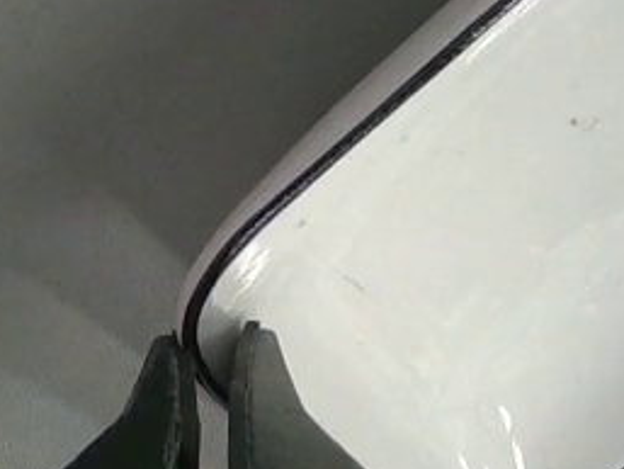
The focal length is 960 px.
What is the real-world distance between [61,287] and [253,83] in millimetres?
51

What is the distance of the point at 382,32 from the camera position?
17.8cm

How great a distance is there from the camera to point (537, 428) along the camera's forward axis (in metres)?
0.226

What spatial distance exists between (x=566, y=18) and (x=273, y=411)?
0.102 meters

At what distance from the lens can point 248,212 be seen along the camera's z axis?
157 millimetres

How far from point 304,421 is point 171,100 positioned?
78 mm

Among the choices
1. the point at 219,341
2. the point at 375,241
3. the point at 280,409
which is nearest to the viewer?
the point at 280,409

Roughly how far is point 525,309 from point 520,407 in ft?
0.092

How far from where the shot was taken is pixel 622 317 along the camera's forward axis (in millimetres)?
216

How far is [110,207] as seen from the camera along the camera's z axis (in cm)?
16.8

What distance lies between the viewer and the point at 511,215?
0.188 m

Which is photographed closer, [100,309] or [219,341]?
[219,341]

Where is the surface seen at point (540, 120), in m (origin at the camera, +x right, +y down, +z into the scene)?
(0.042, -0.021, 0.180)

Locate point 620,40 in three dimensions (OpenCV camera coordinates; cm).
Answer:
(5.7, -3.6, 18.1)

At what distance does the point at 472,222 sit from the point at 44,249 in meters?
0.079

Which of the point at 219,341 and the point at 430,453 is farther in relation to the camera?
the point at 430,453

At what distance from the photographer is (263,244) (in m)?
0.155

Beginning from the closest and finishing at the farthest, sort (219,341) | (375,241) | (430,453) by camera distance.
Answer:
(219,341), (375,241), (430,453)

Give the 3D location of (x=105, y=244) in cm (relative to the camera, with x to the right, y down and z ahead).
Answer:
(-3.8, 0.2, 17.1)

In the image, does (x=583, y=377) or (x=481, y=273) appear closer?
(x=481, y=273)

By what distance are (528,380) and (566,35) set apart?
79 millimetres

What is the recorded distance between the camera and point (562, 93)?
180 millimetres

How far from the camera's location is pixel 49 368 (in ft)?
0.576
